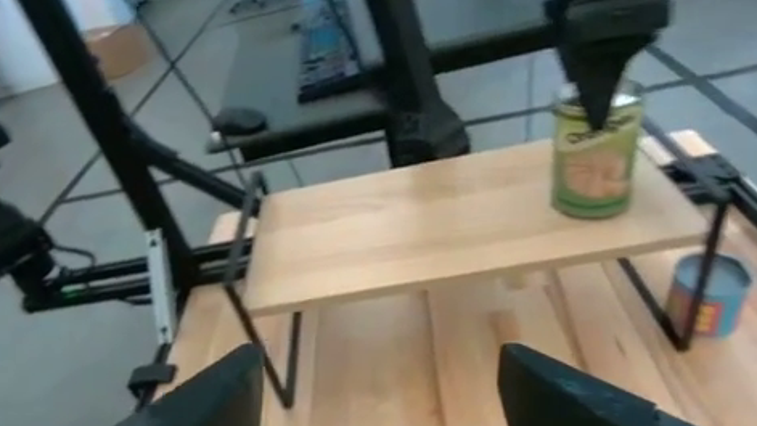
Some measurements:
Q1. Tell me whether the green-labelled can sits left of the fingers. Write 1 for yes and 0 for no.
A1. 0

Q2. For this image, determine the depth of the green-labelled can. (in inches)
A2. The camera sees the green-labelled can at a depth of 16.1 inches.

